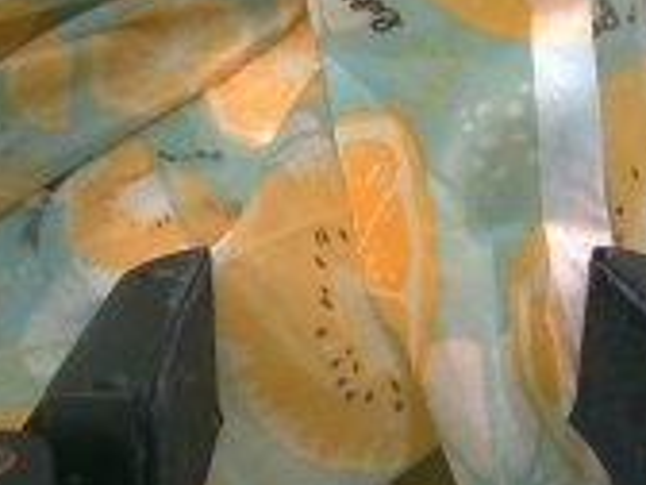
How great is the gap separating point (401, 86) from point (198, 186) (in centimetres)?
7.1

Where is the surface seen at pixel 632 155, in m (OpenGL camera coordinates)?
(0.048, 0.013, -0.128)

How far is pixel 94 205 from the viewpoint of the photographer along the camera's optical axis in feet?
0.63

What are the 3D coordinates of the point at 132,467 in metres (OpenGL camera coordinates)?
(-0.016, -0.020, -0.072)

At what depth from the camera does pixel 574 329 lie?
0.10 meters

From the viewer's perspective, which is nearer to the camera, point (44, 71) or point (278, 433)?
point (278, 433)

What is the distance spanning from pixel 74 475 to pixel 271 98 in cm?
13.9

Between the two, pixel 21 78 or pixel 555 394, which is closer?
pixel 555 394

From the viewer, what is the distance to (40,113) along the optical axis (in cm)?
20.4

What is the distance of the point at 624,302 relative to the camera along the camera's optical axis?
0.09 meters

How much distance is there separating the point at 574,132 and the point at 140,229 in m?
0.11

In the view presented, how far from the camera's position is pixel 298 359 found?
11.3 cm

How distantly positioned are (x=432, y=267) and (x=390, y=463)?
27 millimetres

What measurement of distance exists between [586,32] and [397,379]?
5.3 cm

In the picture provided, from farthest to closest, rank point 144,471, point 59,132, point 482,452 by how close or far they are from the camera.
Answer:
point 59,132, point 482,452, point 144,471

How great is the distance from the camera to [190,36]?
0.21m

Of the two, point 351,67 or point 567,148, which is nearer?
point 567,148

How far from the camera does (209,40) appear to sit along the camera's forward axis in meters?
0.21

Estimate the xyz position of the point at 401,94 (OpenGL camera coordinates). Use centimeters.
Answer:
(1.2, 2.3, -13.1)

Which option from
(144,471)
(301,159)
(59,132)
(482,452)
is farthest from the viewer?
(59,132)

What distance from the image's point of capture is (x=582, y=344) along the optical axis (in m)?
0.10

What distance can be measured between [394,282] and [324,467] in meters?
0.03

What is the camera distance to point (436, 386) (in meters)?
0.11
